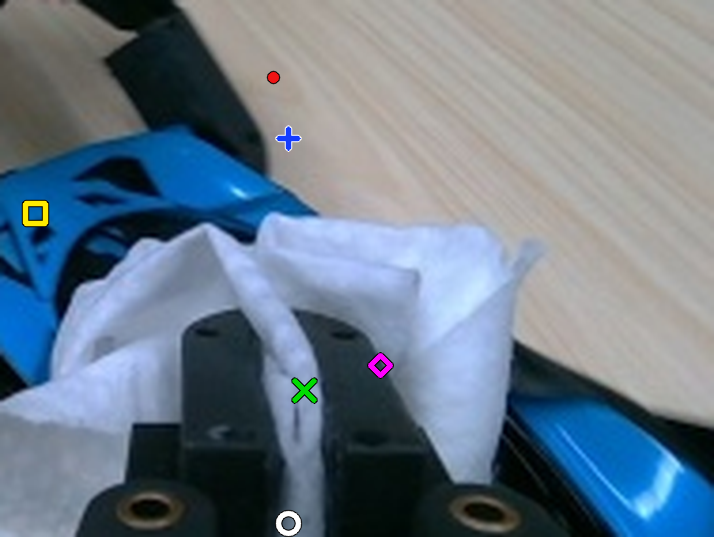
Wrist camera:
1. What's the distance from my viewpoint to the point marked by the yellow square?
Roughly 5.7 inches.
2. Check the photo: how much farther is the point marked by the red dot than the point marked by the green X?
I'd say 5.2 inches.
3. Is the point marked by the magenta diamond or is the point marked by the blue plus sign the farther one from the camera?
The point marked by the blue plus sign is deeper.
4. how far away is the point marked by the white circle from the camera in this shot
Close to 3.1 inches.
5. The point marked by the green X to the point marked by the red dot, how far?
Looks like 5.8 inches.
